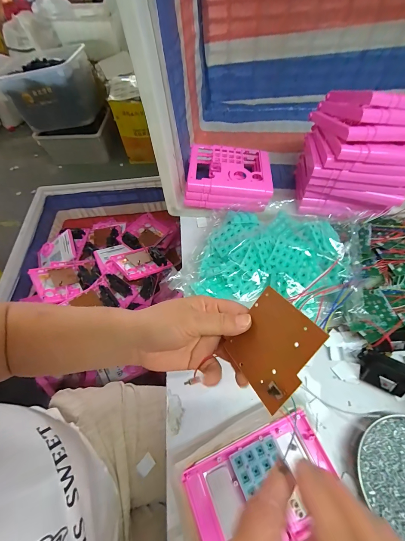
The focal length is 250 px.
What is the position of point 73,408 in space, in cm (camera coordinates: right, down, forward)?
(-21.7, 23.2, 41.5)

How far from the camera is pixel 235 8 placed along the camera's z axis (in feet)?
1.78

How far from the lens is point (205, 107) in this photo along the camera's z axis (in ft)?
2.32

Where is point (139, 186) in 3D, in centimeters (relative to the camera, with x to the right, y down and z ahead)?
(-25.6, -34.0, 100.2)

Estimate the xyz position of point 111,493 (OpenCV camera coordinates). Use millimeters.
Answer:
(-114, 281, 311)

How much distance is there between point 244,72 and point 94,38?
4.812 ft

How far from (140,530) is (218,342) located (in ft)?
1.13

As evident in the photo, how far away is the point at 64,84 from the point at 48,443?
5.676 feet

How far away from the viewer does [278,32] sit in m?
0.59

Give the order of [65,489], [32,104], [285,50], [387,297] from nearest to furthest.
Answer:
[65,489] < [387,297] < [285,50] < [32,104]

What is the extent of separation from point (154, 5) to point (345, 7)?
482 mm

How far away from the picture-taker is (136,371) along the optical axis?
0.70m

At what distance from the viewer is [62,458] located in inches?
8.83

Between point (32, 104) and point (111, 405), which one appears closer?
point (111, 405)

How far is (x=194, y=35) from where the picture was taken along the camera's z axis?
505mm

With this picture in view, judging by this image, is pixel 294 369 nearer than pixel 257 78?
Yes

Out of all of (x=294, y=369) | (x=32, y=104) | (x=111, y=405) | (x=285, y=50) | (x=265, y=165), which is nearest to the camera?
(x=294, y=369)

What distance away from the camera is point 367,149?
0.37 meters

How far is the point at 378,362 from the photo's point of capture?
34.4cm

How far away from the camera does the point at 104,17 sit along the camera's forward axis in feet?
4.92

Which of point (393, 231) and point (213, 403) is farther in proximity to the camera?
point (393, 231)

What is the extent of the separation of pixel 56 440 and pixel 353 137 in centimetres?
52.1

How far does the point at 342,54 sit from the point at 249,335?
29.87 inches
